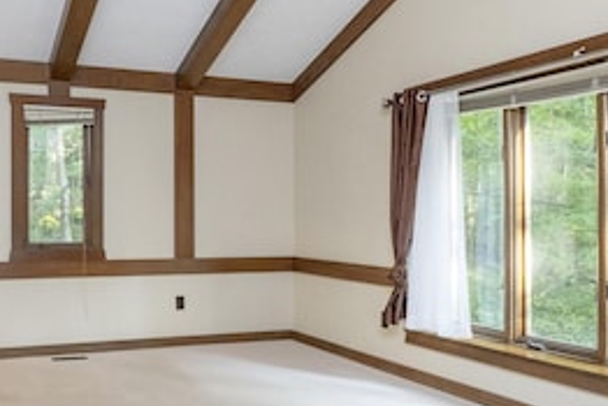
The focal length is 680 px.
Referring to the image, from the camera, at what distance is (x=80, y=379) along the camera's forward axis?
4.69m

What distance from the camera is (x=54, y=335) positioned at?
5.50 meters

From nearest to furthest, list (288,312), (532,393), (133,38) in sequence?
(532,393) < (133,38) < (288,312)

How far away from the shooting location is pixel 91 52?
5.44 m

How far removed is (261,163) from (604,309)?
334 cm

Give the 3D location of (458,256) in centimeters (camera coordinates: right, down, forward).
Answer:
(97, 35, 476)

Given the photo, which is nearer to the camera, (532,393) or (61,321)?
(532,393)

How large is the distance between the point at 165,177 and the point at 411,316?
2.46 meters

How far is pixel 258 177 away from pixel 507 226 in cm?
257

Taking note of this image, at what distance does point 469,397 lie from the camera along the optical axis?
4.62m

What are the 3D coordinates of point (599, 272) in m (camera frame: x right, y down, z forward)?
(1.56, 0.38, 4.06)

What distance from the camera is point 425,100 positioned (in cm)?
492

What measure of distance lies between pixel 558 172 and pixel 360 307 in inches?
78.0

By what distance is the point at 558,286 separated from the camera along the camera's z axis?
14.3 ft

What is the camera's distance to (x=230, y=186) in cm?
638

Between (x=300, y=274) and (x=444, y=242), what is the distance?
6.77 ft

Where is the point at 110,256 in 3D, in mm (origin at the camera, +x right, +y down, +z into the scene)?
(-1711, 468, 5769)

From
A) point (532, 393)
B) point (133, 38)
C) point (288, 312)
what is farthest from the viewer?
point (288, 312)

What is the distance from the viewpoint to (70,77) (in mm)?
5474

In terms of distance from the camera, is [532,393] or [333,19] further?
[333,19]

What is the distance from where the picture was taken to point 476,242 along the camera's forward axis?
4.88 m

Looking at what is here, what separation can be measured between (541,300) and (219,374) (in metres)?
2.22

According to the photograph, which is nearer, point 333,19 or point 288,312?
point 333,19
